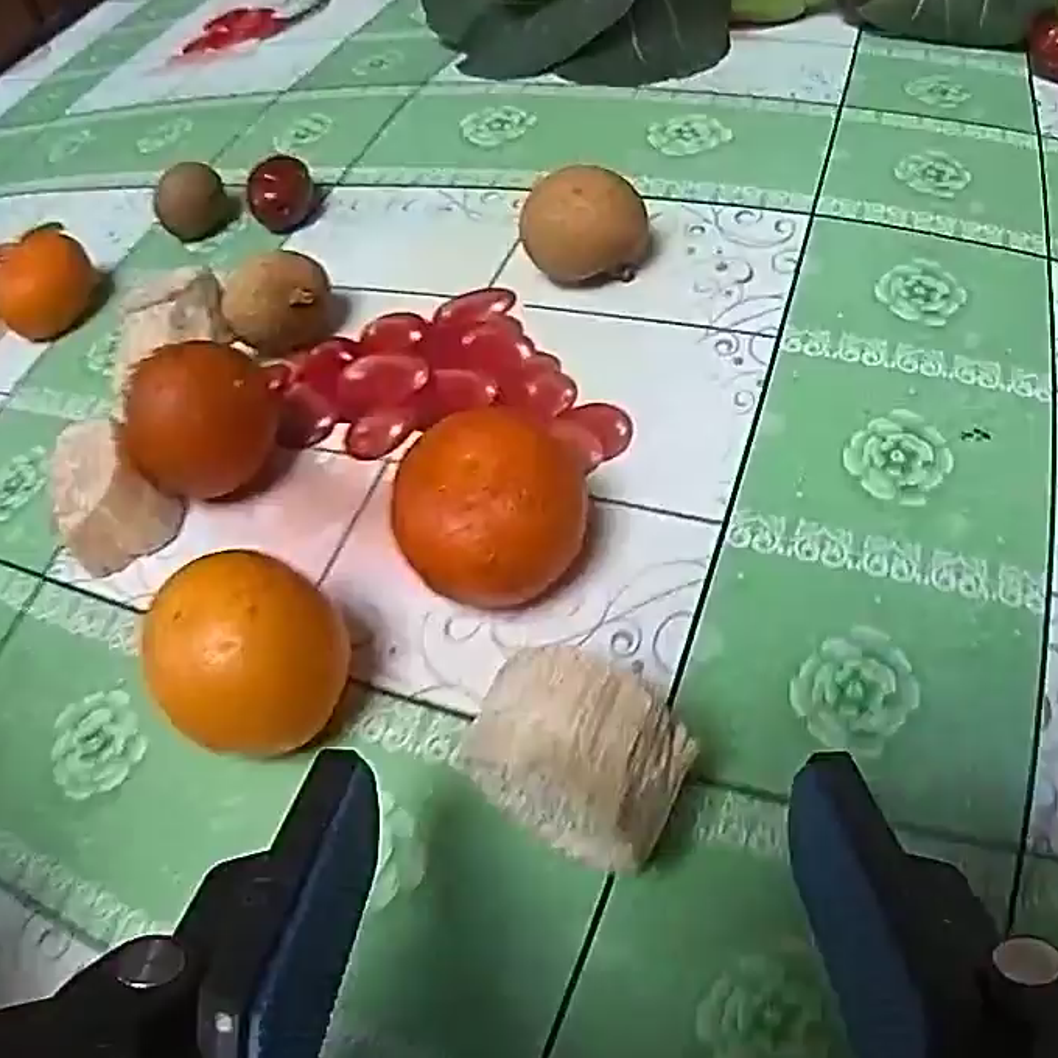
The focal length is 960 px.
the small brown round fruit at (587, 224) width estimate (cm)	2.8
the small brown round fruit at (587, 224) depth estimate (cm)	19.9
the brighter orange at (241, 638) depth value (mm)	137
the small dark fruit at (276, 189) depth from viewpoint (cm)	24.4
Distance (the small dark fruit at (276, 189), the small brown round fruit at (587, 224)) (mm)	99
